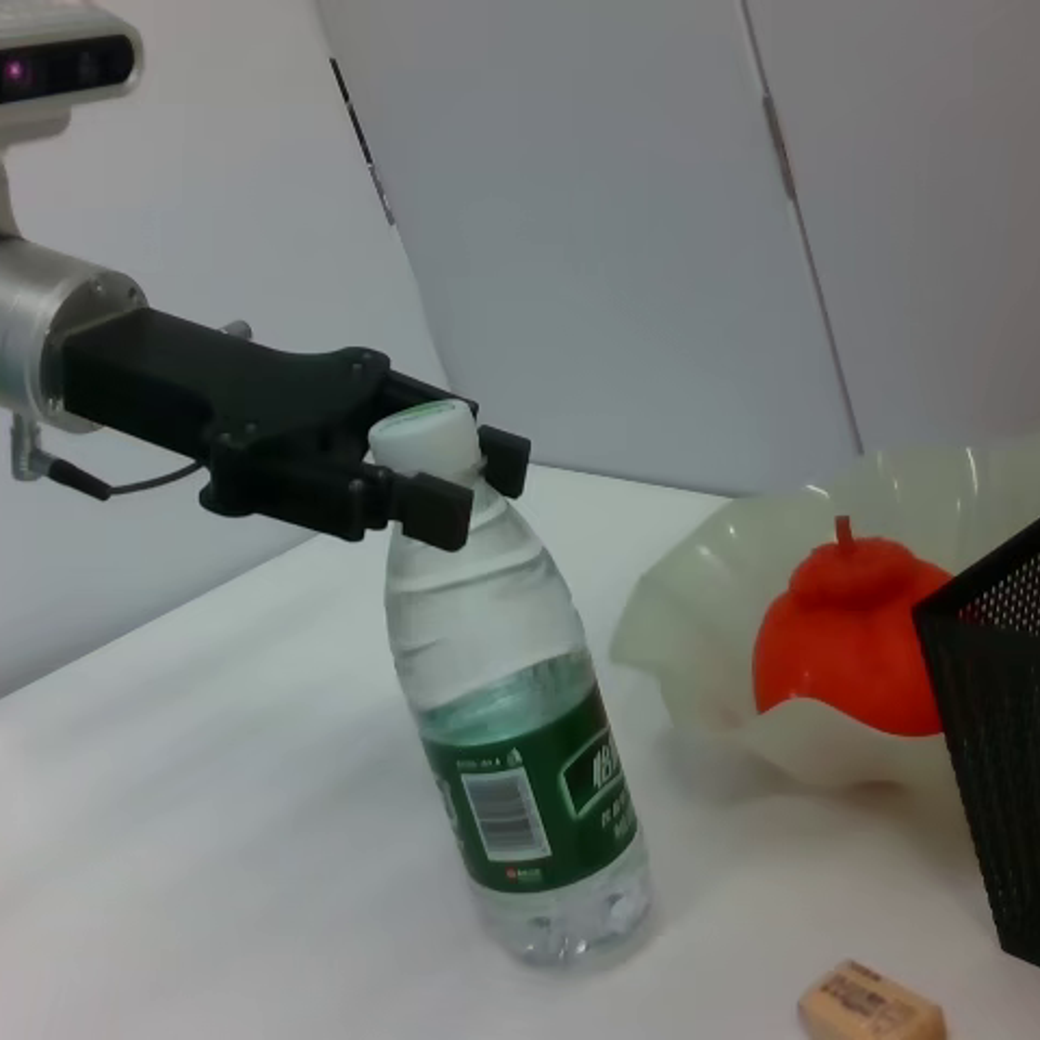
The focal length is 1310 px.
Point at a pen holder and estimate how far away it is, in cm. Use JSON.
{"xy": [1036, 726], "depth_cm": 31.7}
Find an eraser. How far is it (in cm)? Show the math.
Location: (874, 1004)
Edges: (800, 999), (930, 999)
Apparent span = 930 − 800 = 130 px
Physical span ≈ 3.3 cm
Depth = focal length × physical span ÷ apparent span = 1310 × 3.3 ÷ 130 = 33.3 cm
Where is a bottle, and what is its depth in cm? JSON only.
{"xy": [510, 718], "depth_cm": 39.5}
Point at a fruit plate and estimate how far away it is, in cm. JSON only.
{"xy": [690, 629], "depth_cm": 52.8}
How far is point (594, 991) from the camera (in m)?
0.41
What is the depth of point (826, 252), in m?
0.60
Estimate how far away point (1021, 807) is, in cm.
33.4
